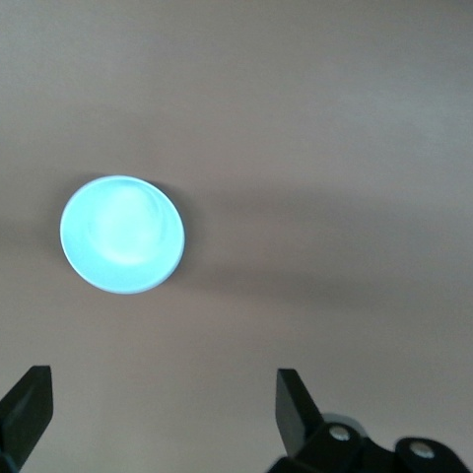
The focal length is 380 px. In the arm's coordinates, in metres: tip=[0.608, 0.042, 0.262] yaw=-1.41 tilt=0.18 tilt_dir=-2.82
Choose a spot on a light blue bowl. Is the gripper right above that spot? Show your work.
Light blue bowl: at (121, 226)
Where the gripper would land: (172, 229)
Error right in the image ≈ -0.055 m
Error up in the image ≈ -0.001 m
Image right, in the arm's axes = (cos(yaw), sin(yaw)) = (cos(-1.41), sin(-1.41)) = (0.160, -0.987)
Image up, in the arm's axes = (-sin(yaw), cos(yaw)) = (0.987, 0.160)
Move = error right × image right + error up × image up = -0.055 × (0.160, -0.987) + (-0.001) × (0.987, 0.160) = (-0.010, 0.054) m
Target = tip + move = (0.608, 0.042) + (-0.010, 0.054) = (0.598, 0.096) m
Distance to move = √((-0.010)² + 0.054²) = 0.055 m
Lined up (within 0.02 m)? 0.055 ≥ 0.02, so no
